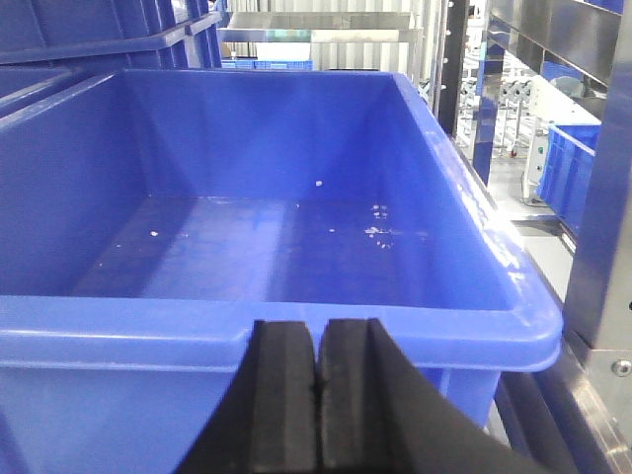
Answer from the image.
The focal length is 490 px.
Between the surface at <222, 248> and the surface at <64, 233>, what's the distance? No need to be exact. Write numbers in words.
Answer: one hundred fifty-three millimetres
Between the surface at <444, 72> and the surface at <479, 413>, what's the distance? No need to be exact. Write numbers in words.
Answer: eight hundred eight millimetres
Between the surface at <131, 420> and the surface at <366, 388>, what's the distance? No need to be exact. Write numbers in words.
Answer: one hundred fifty millimetres
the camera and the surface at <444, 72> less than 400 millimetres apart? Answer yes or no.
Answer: no
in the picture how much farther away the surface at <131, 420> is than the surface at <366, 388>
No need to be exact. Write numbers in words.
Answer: one hundred thirteen millimetres
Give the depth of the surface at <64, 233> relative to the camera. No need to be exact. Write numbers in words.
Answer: four hundred fifty-one millimetres
